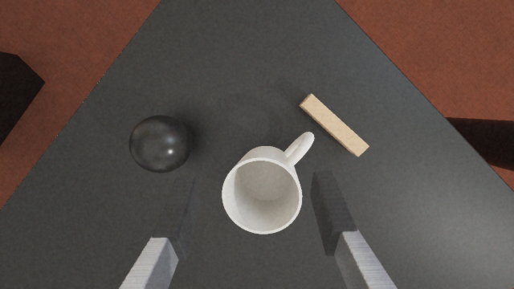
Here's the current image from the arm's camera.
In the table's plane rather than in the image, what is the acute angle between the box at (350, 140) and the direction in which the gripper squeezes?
Approx. 44°.
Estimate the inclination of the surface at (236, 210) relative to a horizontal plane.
Approx. 89°.
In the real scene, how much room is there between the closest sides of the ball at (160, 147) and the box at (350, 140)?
Approx. 13.0 cm.
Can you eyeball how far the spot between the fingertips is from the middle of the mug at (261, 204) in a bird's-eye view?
Approx. 4.0 cm.
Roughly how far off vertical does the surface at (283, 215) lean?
Approx. 1°.
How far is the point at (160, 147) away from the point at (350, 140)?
Approx. 20.0 cm.
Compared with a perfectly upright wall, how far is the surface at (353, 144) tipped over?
Approx. 89°.
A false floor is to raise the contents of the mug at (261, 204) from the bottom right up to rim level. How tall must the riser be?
Approx. 7.1 cm.
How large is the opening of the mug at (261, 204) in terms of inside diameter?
Approx. 7.1 cm.
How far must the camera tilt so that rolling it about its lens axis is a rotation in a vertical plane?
Approx. 79°.
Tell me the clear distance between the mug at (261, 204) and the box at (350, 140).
Approx. 1.6 cm.
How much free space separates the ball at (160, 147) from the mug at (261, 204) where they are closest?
Approx. 5.5 cm.
